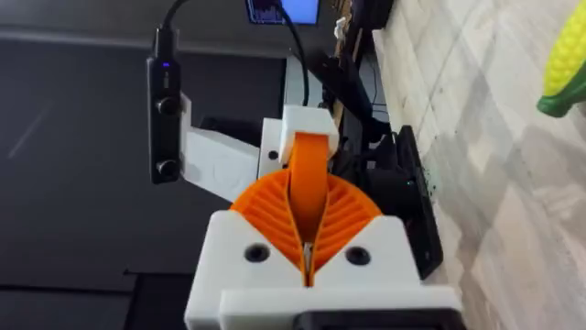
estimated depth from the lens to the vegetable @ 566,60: 7in
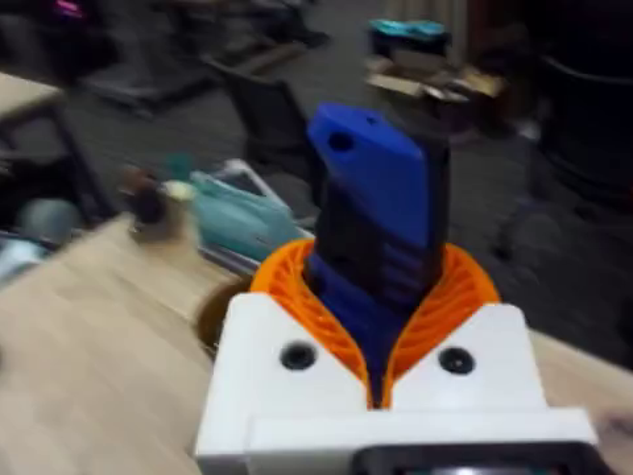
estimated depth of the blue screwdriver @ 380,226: 6in
